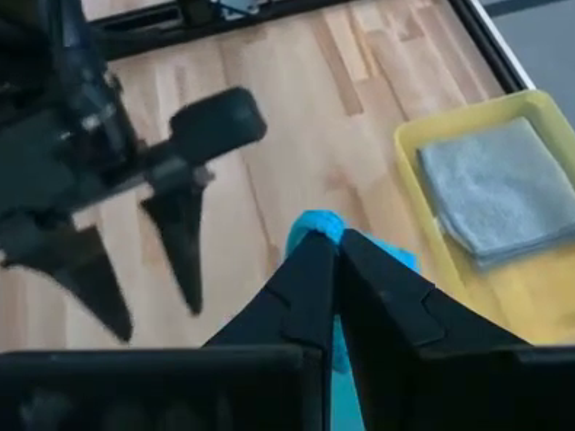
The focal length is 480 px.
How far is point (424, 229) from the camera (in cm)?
52.4
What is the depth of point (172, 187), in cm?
23.8
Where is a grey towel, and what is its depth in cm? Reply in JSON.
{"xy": [511, 211], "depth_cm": 51.9}
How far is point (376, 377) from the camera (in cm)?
7.5
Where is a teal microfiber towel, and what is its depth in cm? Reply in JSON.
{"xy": [323, 222], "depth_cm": 10.9}
